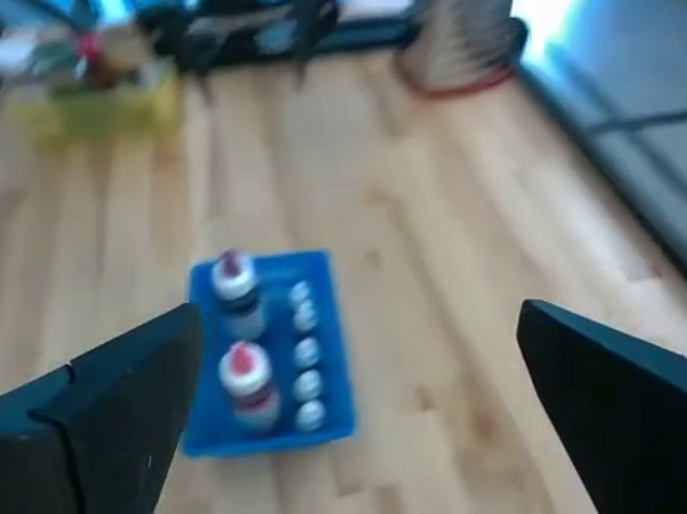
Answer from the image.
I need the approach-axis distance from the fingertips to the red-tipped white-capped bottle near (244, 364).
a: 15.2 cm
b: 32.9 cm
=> a: 15.2 cm
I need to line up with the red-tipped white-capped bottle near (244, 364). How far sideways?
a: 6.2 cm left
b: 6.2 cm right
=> a: 6.2 cm left
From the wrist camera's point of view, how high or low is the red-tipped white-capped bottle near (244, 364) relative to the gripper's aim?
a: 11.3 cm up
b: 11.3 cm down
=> b: 11.3 cm down
